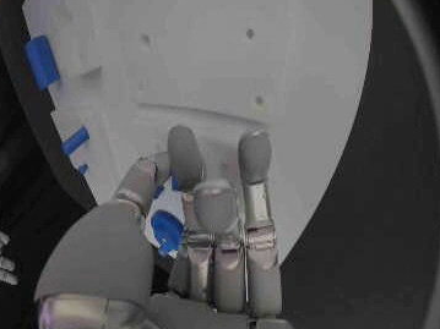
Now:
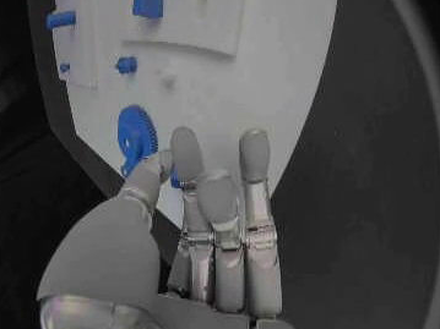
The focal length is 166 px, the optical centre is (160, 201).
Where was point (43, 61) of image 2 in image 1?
[44, 145]
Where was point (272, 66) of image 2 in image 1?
[280, 213]
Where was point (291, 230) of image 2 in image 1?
[294, 283]
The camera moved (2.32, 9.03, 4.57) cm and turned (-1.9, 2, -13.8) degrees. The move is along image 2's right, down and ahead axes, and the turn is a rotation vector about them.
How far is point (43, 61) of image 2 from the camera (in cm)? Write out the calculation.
In image 1: (44, 145)
Lens distortion: too large to triangulate
Depth ≈ 31.3 cm
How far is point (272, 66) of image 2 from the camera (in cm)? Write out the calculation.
In image 1: (280, 213)
Lens distortion: too large to triangulate
Depth ≈ 7.1 cm
